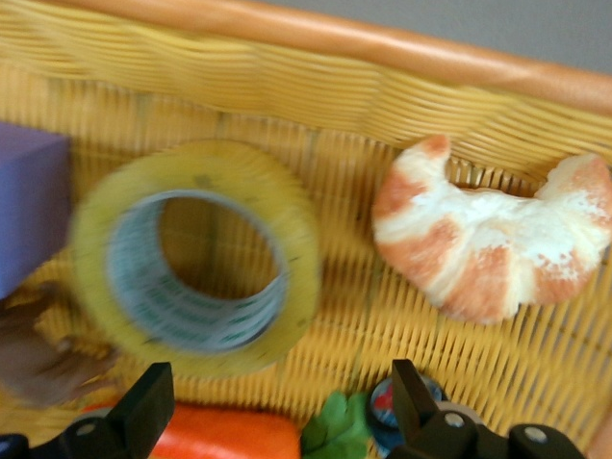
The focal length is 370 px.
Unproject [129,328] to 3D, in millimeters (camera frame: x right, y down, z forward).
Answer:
(-85, 48, 179)

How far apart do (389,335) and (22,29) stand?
0.225 meters

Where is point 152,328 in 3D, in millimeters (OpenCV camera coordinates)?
(-76, 49, 185)

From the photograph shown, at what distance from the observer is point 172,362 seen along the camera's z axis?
0.604 feet

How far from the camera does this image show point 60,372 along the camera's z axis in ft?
0.647

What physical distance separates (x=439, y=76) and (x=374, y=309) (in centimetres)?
13.7

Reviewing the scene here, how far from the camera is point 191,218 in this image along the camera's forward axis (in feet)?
0.686

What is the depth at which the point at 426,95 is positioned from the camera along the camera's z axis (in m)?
0.133

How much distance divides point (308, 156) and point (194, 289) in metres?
0.104

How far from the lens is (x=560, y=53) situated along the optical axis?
0.176m

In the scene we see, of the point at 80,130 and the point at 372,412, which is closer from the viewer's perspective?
the point at 80,130

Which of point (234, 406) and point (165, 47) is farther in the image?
point (234, 406)

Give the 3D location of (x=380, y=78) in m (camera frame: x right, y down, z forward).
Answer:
(0.026, -0.053, 0.130)

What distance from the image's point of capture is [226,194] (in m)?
0.152

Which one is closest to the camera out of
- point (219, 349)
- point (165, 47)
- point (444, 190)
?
point (165, 47)

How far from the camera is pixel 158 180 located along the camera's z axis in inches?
5.99

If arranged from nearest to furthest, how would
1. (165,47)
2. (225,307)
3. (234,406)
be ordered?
1. (165,47)
2. (225,307)
3. (234,406)

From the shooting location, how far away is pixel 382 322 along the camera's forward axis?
222 millimetres

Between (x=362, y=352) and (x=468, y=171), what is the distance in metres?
0.122

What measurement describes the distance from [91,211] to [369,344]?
167 mm

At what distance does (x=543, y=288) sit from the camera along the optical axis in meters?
0.153

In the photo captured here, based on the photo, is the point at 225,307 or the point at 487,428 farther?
the point at 225,307
